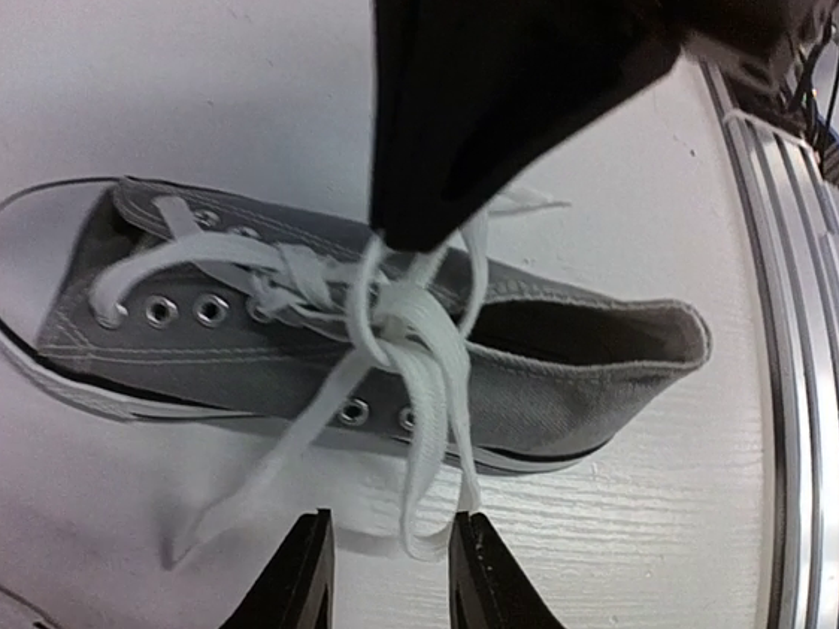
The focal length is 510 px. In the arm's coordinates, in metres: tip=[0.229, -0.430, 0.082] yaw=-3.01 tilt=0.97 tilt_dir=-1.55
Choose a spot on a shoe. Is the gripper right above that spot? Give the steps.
Shoe: at (568, 360)
Spot straight below the gripper: (365, 533)
Gap right in the image ≈ 0.053 m
Gap up in the image ≈ 0.045 m
Image right, in the arm's axes = (cos(yaw), sin(yaw)) = (cos(-3.01), sin(-3.01)) = (-0.991, -0.131)
Image up, in the arm's axes = (-sin(yaw), cos(yaw)) = (0.131, -0.991)
Move = gap right × image right + gap up × image up = 0.053 × (-0.991, -0.131) + 0.045 × (0.131, -0.991) = (-0.047, -0.052) m
Target = tip + move = (0.229, -0.430) + (-0.047, -0.052) = (0.182, -0.482) m
Distance to move = √((-0.047)² + (-0.052)²) = 0.070 m
Lined up (within 0.02 m)? 0.070 ≥ 0.02, so no
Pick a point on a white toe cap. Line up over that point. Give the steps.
White toe cap: at (20, 256)
Spot straight below the gripper: (365, 533)
Gap right in the image ≈ -0.124 m
Gap up in the image ≈ 0.073 m
Image right, in the arm's axes = (cos(yaw), sin(yaw)) = (cos(-3.01), sin(-3.01)) = (-0.991, -0.131)
Image up, in the arm's axes = (-sin(yaw), cos(yaw)) = (0.131, -0.991)
Move = gap right × image right + gap up × image up = -0.124 × (-0.991, -0.131) + 0.073 × (0.131, -0.991) = (0.132, -0.056) m
Target = tip + move = (0.229, -0.430) + (0.132, -0.056) = (0.361, -0.486) m
Distance to move = √(0.132² + (-0.056)²) = 0.143 m
Lined up before moving (within 0.02 m)? 0.143 ≥ 0.02, so no
